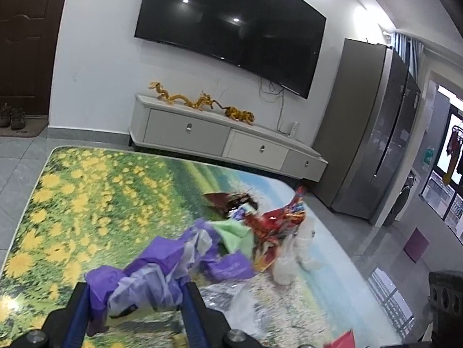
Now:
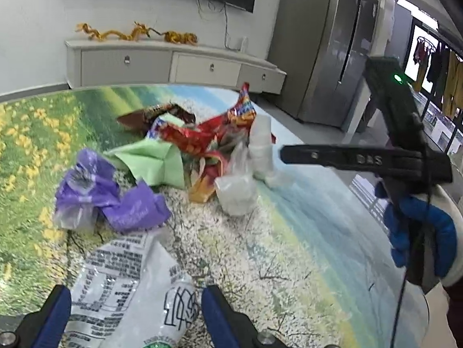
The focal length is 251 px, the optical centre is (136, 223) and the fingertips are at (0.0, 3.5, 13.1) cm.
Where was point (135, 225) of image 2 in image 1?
[232, 277]
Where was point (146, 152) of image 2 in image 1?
[232, 230]
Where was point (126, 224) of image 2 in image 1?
[227, 275]
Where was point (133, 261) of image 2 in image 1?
[226, 299]
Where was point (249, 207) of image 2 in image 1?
[291, 280]
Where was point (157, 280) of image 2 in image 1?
[243, 311]
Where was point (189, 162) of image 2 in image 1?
[257, 242]
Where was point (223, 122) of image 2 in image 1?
[281, 216]
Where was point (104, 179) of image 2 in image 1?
[213, 244]
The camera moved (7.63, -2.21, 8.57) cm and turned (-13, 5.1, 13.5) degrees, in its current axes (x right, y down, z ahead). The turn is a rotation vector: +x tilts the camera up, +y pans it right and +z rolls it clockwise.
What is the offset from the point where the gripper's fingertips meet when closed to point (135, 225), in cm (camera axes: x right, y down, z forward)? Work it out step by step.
Match in image 1: (232, 277)
Lens distortion: too large to triangulate
Depth by eye ≈ 15.0 cm
Right of the camera = (x - centre x) × depth / focal length = (135 - 136) × 15.0 / 251 = -0.1 cm
Down from the camera = (y - centre y) × depth / focal length = (225 - 223) × 15.0 / 251 = 0.1 cm
From the fingertips = (right, down, depth) - fingertips = (-0.1, 0.1, 15.0) - (0.0, 3.5, 13.1) = (-0.1, -3.4, 1.9) cm
Between the fingers? no
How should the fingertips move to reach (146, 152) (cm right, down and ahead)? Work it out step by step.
Match in image 1: (232, 230)
Lens distortion: too large to triangulate
Depth by eye ≈ 22.2 cm
Right of the camera = (x - centre x) × depth / focal length = (146 - 136) × 22.2 / 251 = 0.9 cm
Down from the camera = (y - centre y) × depth / focal length = (152 - 223) × 22.2 / 251 = -6.3 cm
From the fingertips = (right, down, depth) - fingertips = (0.9, -6.3, 22.2) - (0.0, 3.5, 13.1) = (0.9, -9.8, 9.1) cm
Between the fingers? no
